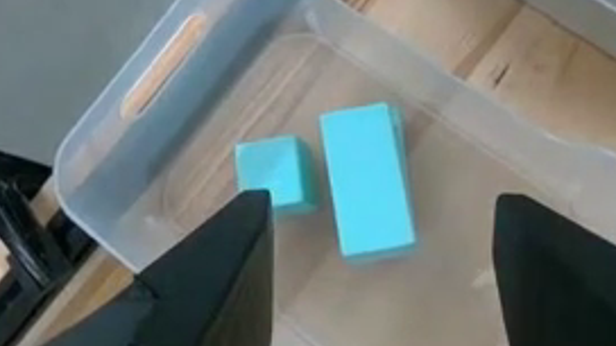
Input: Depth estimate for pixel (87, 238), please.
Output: about 366 millimeters
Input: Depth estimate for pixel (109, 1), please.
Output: about 1379 millimeters
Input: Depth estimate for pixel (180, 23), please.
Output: about 305 millimeters
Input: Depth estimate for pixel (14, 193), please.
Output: about 363 millimeters
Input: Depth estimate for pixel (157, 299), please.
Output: about 74 millimeters
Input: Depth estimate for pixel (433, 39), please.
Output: about 352 millimeters
